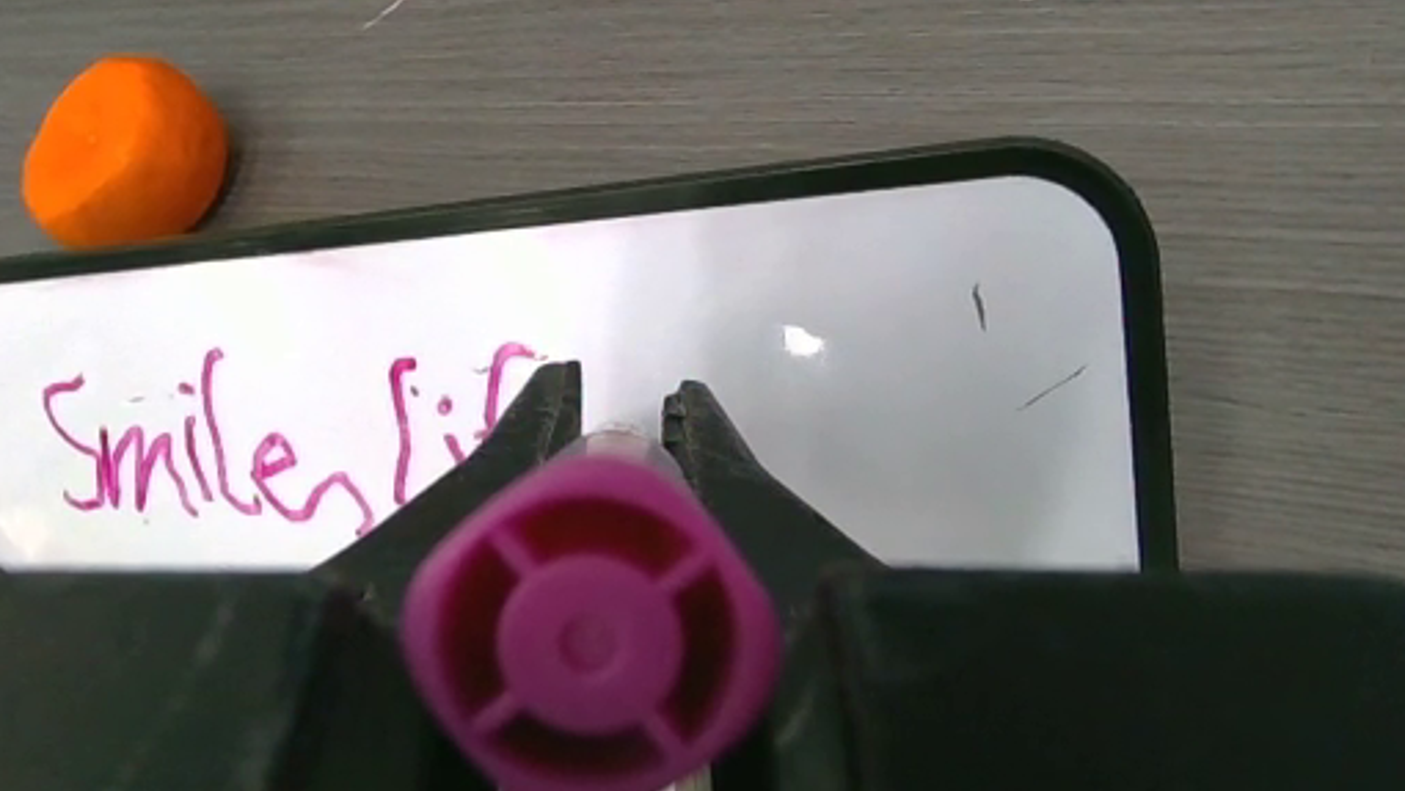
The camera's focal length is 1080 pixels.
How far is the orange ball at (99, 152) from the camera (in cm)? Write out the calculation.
Physical span ≈ 8.0 cm
Edges: (28, 152), (227, 152)
Apparent span = 227 - 28 = 199 px
Distance = focal length × physical span / apparent span = 1080 × 8.0 / 199 = 43.4 cm
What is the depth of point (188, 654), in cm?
3.3
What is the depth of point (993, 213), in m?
0.166
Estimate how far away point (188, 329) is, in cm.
23.0
